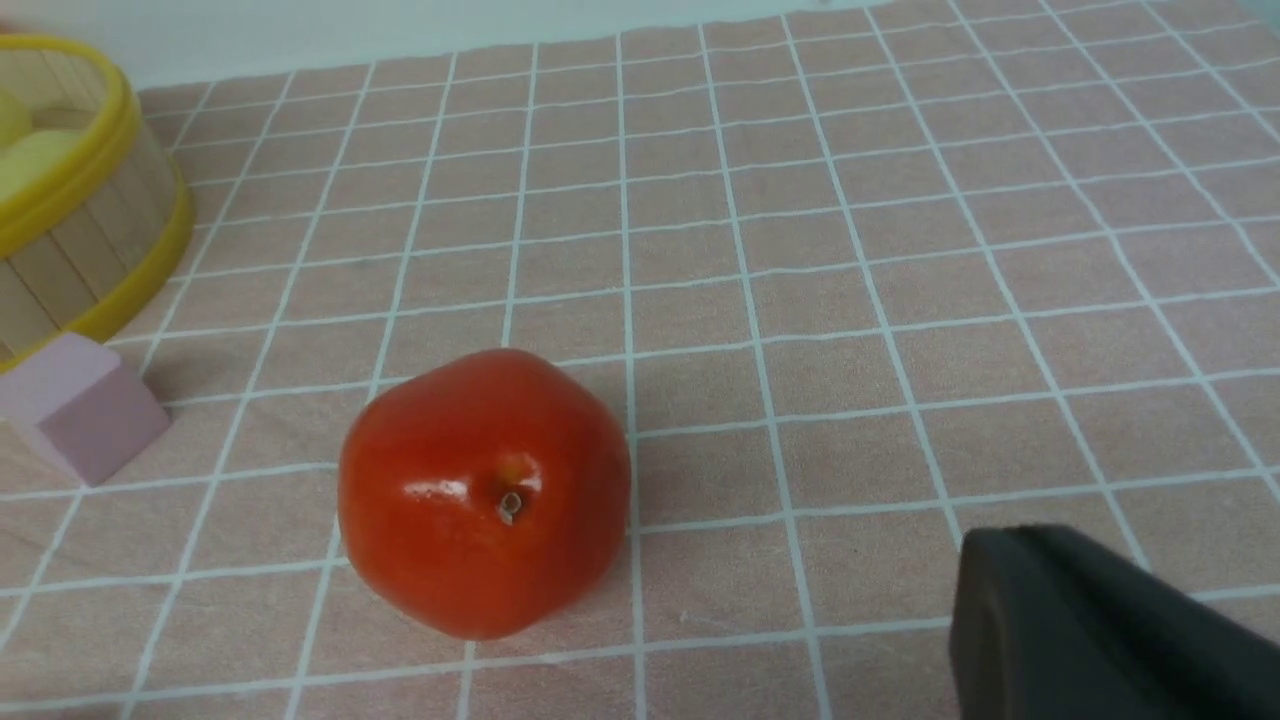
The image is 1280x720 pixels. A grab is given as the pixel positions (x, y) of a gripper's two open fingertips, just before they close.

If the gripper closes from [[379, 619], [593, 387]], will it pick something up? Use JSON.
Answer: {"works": true}

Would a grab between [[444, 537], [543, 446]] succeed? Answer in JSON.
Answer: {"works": false, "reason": "too_narrow"}

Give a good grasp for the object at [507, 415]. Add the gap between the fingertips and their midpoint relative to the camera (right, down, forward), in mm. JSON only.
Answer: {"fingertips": [[324, 552], [640, 430]], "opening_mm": 90, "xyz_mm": [-46, 31, 248]}

